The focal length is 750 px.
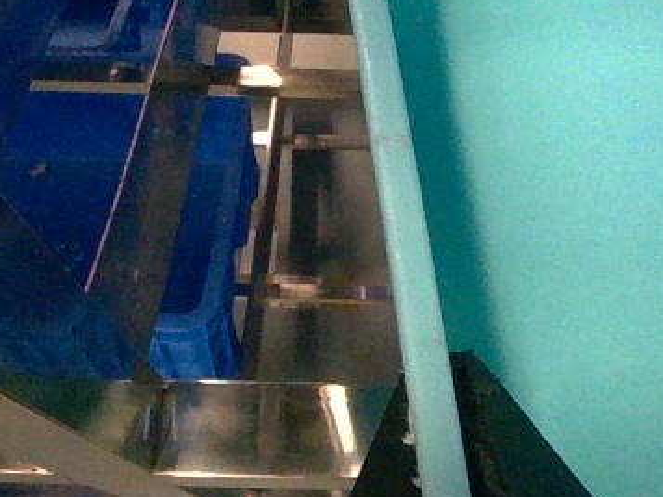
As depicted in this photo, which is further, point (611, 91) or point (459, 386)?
point (611, 91)

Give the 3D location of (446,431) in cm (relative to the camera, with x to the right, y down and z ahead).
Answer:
(1.2, 1.8, 7.7)

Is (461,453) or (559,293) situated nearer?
(461,453)

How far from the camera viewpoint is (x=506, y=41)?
18.6 centimetres

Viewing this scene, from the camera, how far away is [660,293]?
0.168 metres

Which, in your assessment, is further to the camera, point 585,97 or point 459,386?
point 585,97

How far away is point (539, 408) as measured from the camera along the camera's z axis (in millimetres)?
162

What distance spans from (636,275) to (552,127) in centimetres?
4.0

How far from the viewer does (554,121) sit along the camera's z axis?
0.180 metres

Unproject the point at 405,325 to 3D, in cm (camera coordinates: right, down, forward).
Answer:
(0.8, 0.8, 8.1)

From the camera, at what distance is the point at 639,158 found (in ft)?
0.580

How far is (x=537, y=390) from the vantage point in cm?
16.3

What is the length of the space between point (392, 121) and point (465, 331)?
9.8 cm

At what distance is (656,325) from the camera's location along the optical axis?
0.166 m

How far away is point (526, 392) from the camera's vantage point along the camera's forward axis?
6.43 inches

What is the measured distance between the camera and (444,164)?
0.586 ft

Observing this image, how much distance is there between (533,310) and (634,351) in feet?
0.077

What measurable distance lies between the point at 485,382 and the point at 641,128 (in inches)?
4.60

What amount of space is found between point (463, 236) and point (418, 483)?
105 mm

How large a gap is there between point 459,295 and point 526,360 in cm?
2.0

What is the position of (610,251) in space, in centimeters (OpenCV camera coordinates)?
(6.4, 0.1, 17.1)
